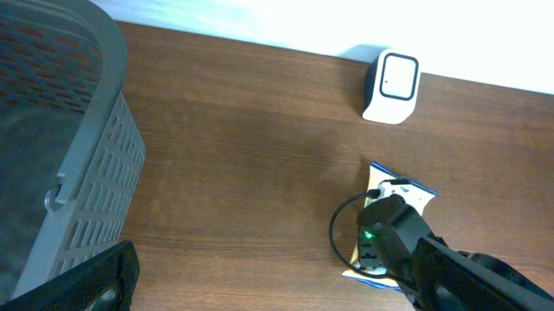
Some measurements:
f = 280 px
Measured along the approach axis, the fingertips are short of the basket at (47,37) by 10 inches.
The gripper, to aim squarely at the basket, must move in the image up.
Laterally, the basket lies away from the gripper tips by 10 inches left.
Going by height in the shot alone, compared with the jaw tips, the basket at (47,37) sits higher.
